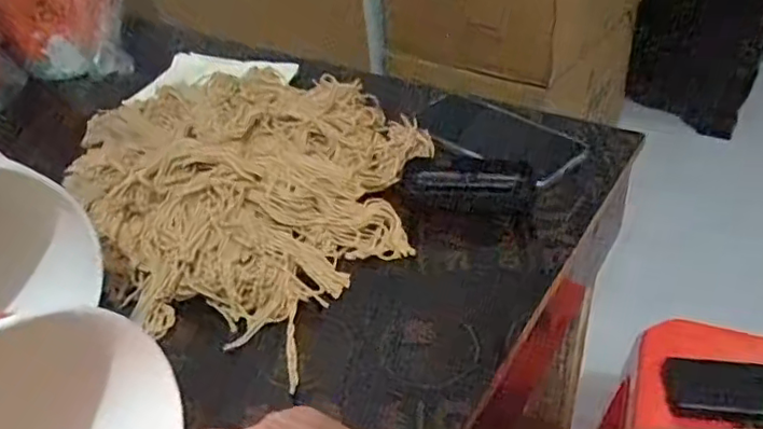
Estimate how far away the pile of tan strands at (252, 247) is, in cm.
53.4
